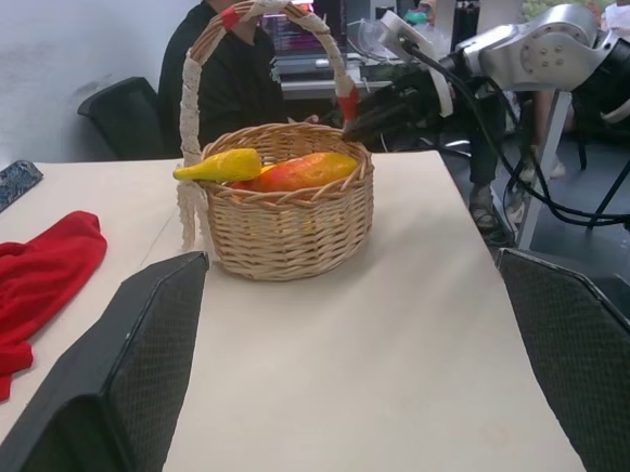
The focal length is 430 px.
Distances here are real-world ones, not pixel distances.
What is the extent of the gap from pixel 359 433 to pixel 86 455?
0.284 metres

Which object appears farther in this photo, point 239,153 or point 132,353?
point 239,153

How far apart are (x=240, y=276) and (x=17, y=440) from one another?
1.372 feet

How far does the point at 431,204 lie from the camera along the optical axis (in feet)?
1.900

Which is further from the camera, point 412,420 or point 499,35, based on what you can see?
point 499,35

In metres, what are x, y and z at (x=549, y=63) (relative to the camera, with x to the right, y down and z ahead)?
(0.203, -0.150, 0.376)

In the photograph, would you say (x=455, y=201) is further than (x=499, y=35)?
Yes

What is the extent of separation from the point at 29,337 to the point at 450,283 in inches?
16.96

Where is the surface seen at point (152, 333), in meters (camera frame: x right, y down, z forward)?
(-0.026, 0.016, 0.068)

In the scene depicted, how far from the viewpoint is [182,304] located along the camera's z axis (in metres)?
0.082

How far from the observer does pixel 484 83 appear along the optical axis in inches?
16.20

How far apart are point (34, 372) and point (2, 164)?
0.688m

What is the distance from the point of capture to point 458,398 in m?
0.329

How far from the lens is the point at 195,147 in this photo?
1.424 feet

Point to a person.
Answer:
[234,68]

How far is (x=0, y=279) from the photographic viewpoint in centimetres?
45.2

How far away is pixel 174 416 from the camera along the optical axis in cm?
7.6

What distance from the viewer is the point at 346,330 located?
0.391 meters
